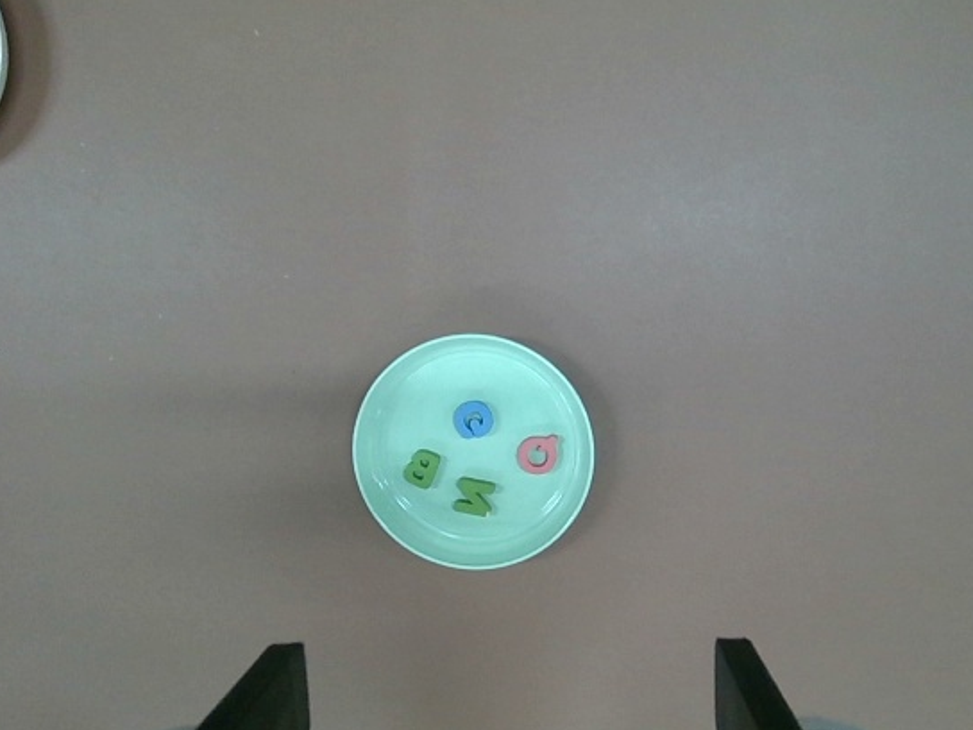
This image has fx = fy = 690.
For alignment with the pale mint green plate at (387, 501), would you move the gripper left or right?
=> left
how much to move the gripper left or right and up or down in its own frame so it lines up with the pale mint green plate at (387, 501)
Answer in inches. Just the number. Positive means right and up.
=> -5.1, -3.0
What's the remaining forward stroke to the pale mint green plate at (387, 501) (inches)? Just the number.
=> 16.4
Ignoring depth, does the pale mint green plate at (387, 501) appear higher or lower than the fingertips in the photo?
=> higher
